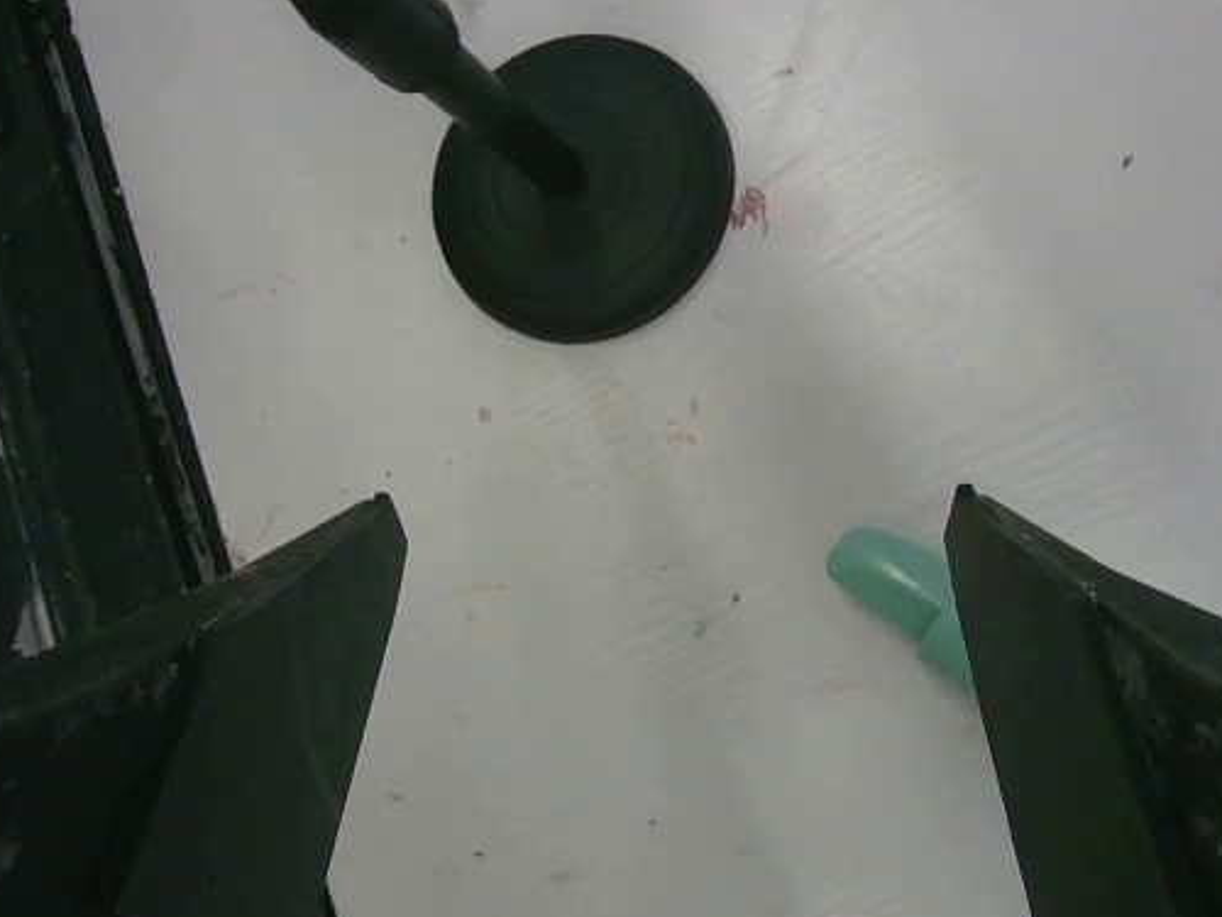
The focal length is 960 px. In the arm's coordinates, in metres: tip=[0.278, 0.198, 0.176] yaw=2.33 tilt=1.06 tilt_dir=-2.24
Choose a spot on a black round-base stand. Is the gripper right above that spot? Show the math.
Black round-base stand: at (578, 265)
Going straight down, the gripper lands at: (821, 538)
Error right in the picture: about -0.078 m
Error up in the picture: about 0.092 m
Picture right, in the arm's axes = (cos(yaw), sin(yaw)) = (cos(2.33), sin(2.33)) = (-0.688, 0.725)
Picture up, in the arm's axes = (-sin(yaw), cos(yaw)) = (-0.725, -0.688)
Move = error right * picture right + error up * picture up = -0.078 * (-0.688, 0.725) + 0.092 * (-0.725, -0.688) = (-0.013, -0.120) m
New position = tip + move = (0.278, 0.198) + (-0.013, -0.120) = (0.265, 0.078) m
Length of the move = sqrt((-0.013)^2 + (-0.120)^2) = 0.121 m
Lined up (within 0.02 m)? 0.121 >= 0.02, so no
